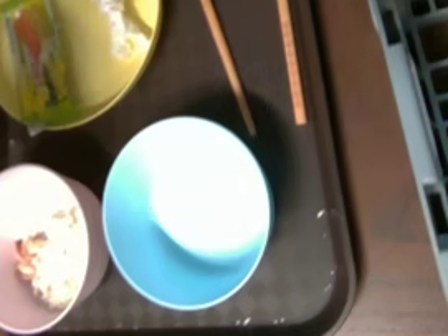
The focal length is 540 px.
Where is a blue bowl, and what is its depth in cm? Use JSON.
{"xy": [187, 194], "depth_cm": 38.4}
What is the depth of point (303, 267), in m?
0.348
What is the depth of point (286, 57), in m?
0.372
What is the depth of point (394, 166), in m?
0.334
